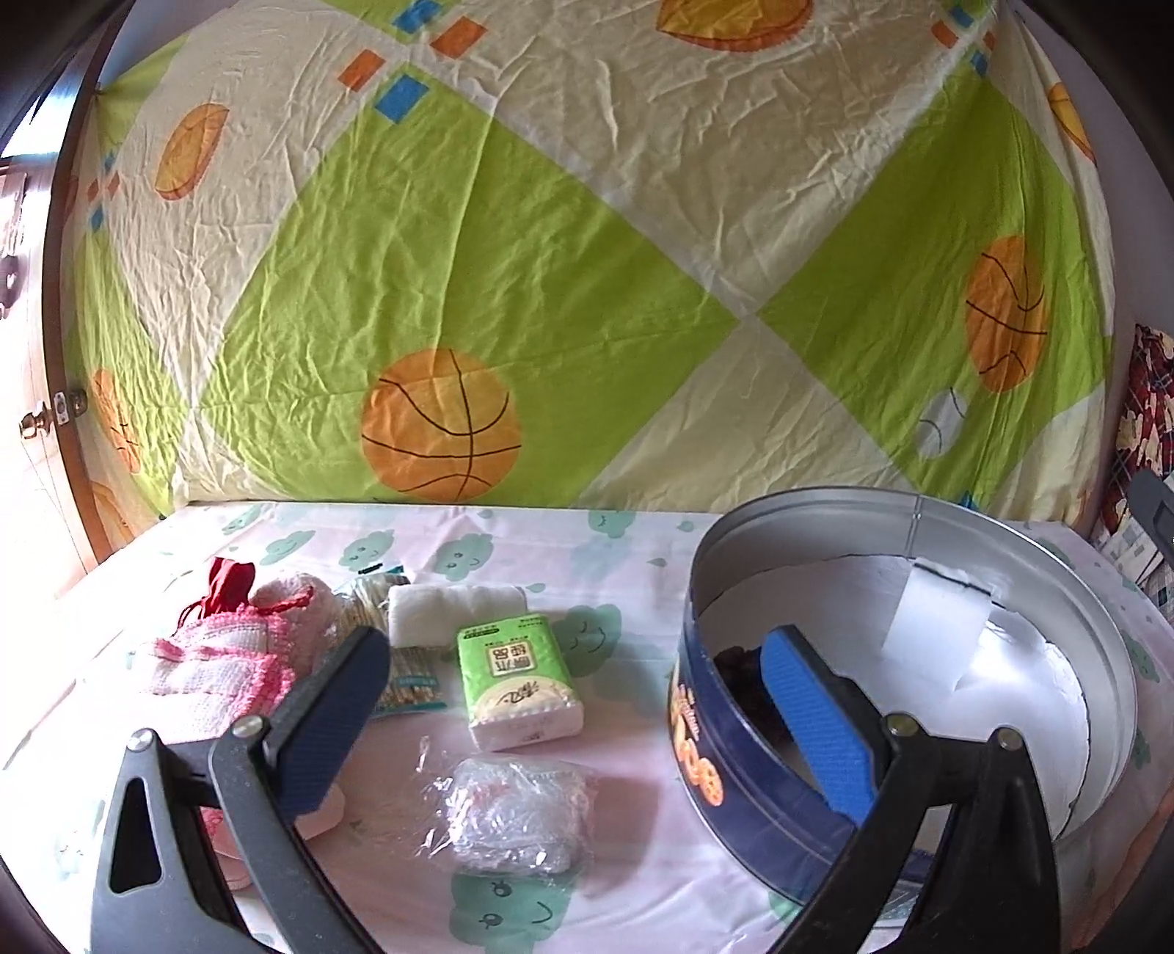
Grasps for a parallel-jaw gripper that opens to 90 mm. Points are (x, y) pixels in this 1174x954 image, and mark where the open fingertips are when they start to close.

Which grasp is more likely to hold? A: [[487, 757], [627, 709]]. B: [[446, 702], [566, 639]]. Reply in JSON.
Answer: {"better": "B", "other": "finger_hits_object"}

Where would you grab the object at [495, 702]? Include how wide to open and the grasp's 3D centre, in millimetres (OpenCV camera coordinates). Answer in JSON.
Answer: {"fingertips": [[451, 733], [597, 701]], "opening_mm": 71, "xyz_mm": [-23, 101, 191]}

